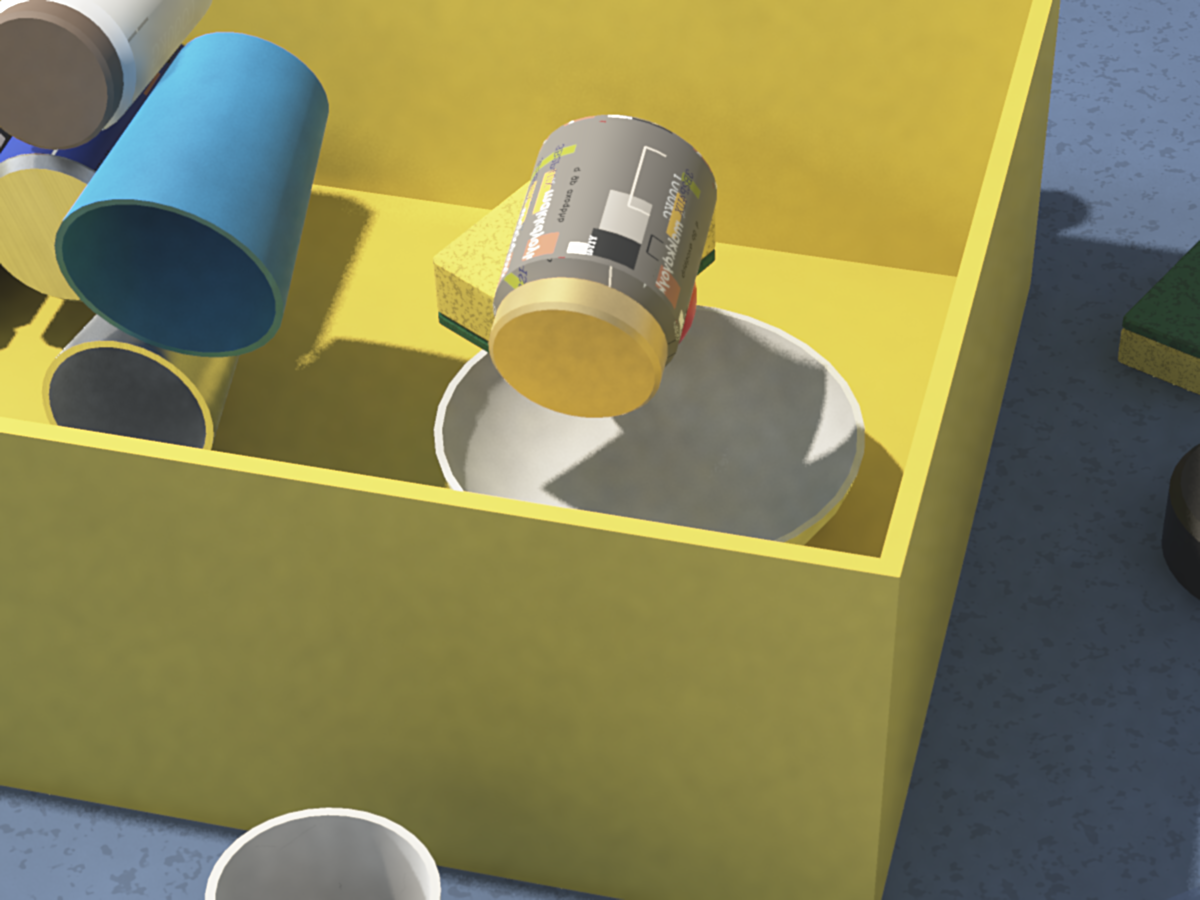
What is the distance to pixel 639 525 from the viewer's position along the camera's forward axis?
102.4cm

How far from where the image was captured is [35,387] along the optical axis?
1350mm

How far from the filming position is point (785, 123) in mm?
1383

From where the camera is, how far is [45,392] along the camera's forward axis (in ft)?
4.204

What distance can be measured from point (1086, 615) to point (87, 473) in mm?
406

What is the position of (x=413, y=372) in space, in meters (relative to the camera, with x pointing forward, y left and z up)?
(1.358, 0.079, 0.033)

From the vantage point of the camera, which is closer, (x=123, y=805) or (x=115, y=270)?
(x=123, y=805)

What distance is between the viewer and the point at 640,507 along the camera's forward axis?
1283 mm

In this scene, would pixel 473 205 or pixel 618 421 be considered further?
pixel 473 205

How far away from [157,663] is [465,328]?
0.198m

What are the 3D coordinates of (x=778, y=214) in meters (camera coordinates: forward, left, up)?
(1.414, -0.079, 0.104)

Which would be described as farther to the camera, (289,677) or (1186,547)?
(1186,547)

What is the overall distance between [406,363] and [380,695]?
0.294m

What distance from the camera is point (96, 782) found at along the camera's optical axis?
115.8 cm

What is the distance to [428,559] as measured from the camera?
1049 millimetres

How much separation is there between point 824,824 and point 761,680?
6.6 centimetres

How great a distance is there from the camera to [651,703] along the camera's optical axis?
41.94 inches

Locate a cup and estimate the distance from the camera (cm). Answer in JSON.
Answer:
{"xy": [216, 172], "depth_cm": 120.0}
